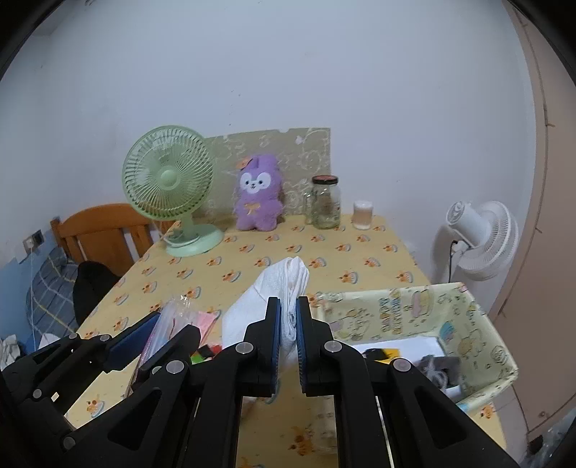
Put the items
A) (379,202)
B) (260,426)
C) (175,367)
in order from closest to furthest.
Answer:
1. (175,367)
2. (260,426)
3. (379,202)

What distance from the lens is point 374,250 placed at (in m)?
0.495

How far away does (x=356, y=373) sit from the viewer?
6.4 cm

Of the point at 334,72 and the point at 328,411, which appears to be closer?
the point at 328,411

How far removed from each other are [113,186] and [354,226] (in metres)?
0.927

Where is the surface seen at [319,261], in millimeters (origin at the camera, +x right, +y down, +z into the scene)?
(71, 30, 471)

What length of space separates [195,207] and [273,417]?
0.458m

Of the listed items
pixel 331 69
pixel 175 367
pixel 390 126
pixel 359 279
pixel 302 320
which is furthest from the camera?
pixel 390 126

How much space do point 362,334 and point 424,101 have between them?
731mm

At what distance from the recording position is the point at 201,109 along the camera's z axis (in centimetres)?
56.3

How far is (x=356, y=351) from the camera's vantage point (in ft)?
0.249

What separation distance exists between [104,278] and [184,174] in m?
0.658

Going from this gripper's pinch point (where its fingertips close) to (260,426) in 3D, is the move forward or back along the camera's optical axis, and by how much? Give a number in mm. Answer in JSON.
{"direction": "forward", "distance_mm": 56}

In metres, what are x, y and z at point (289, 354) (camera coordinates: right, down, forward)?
(0.002, 0.063, 0.120)

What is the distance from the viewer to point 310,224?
651mm

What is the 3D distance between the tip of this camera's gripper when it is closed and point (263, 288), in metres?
0.023

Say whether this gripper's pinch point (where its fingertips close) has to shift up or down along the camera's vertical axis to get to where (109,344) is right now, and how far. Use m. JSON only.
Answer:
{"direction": "down", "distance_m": 0.017}

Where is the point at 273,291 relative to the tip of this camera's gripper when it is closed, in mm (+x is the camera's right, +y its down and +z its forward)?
(-9, -10, 5)

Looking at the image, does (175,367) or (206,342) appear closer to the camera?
(175,367)

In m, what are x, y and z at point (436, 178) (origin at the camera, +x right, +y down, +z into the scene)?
(0.527, -0.245, 0.623)

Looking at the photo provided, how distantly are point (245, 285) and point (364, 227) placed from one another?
376mm

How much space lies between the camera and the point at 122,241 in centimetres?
78.1

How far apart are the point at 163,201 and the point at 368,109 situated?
2.030 feet

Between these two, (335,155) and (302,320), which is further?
(335,155)

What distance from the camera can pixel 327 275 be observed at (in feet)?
1.397

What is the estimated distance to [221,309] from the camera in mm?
360

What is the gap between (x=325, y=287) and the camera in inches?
15.55
